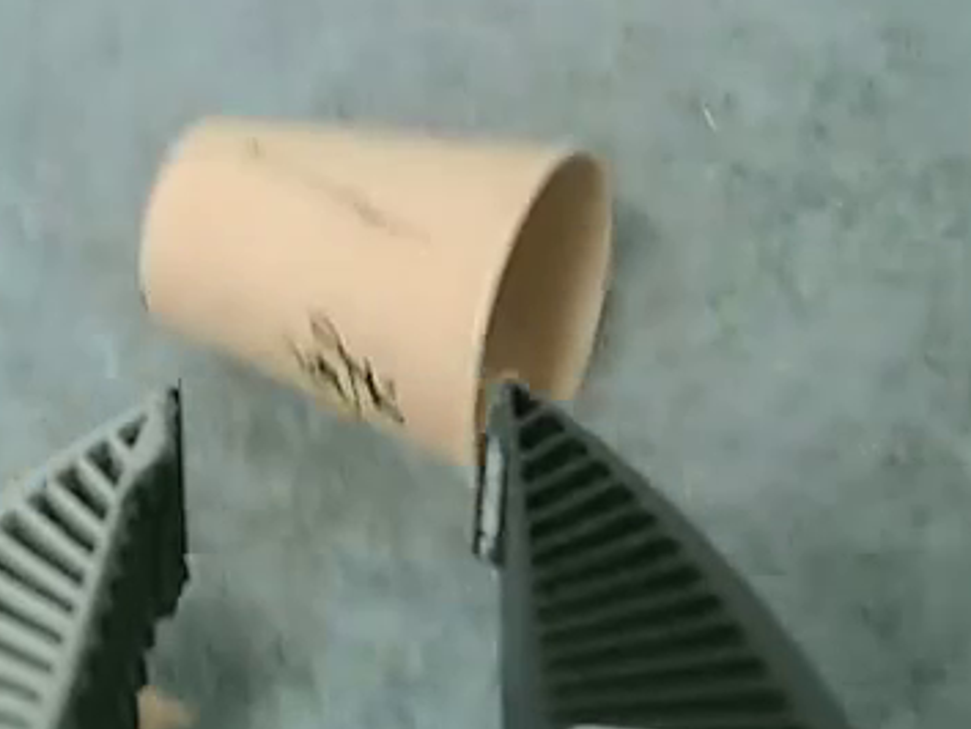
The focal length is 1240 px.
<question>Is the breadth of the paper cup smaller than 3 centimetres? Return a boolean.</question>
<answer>False</answer>
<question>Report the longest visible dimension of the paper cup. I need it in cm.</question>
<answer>10.2</answer>
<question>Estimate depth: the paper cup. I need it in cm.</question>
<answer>23.7</answer>
